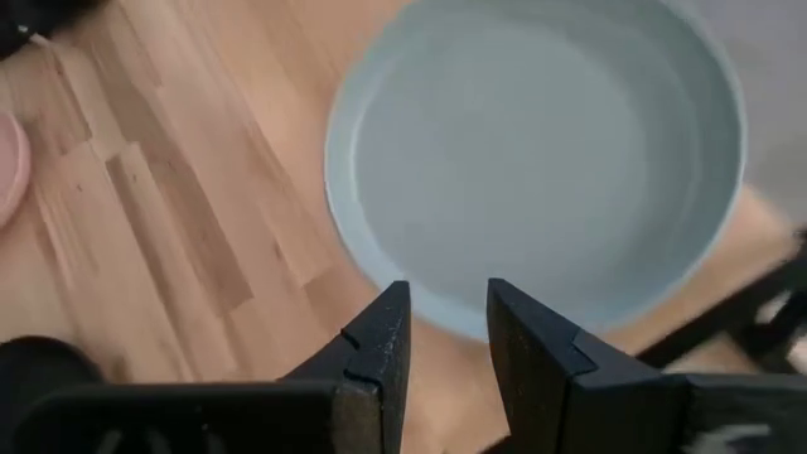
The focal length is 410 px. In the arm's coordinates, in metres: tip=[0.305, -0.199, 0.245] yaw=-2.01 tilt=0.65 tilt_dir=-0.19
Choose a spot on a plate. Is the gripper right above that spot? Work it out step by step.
Plate: at (542, 150)
Spot straight below the gripper: (467, 316)
Offset right in the picture ≈ 0.041 m
Offset up in the picture ≈ 0.082 m
Picture right, in the arm's axes = (cos(yaw), sin(yaw)) = (cos(-2.01), sin(-2.01)) = (-0.425, -0.905)
Picture up, in the arm's axes = (-sin(yaw), cos(yaw)) = (0.905, -0.425)
Move = offset right · picture right + offset up · picture up = 0.041 · (-0.425, -0.905) + 0.082 · (0.905, -0.425) = (0.057, -0.072) m
New position = tip + move = (0.305, -0.199) + (0.057, -0.072) = (0.362, -0.271) m
Length of the move = √(0.057² + (-0.072)²) = 0.092 m
Lined up (within 0.02 m)? 0.092 ≥ 0.02, so no
